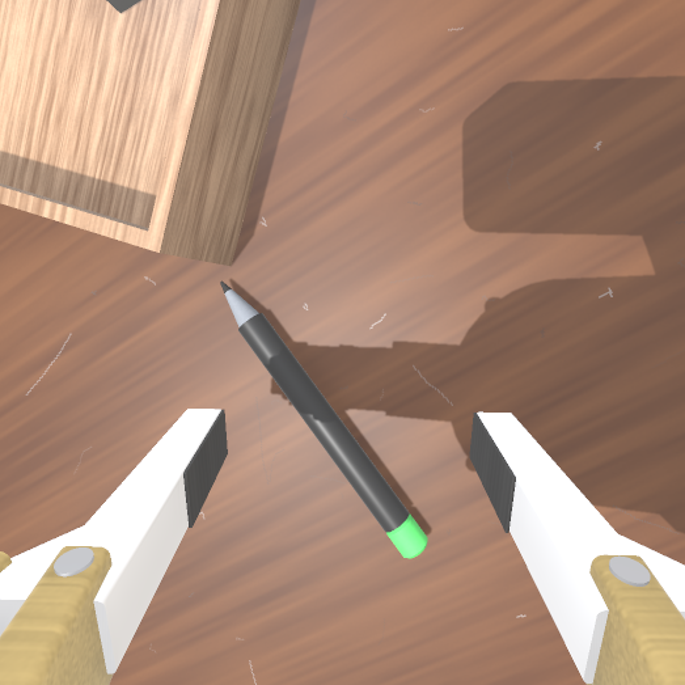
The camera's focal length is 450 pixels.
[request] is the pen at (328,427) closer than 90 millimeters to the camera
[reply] No
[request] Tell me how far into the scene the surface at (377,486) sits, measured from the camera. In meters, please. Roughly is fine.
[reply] Roughly 0.14 meters.
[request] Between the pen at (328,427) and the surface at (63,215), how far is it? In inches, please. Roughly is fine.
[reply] I get 4 inches.
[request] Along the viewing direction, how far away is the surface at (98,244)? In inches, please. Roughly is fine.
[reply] 6 inches from the camera.
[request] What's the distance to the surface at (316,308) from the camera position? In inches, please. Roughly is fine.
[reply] Estimated at 6 inches.
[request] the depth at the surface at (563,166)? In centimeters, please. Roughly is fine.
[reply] Maybe 13 centimeters.
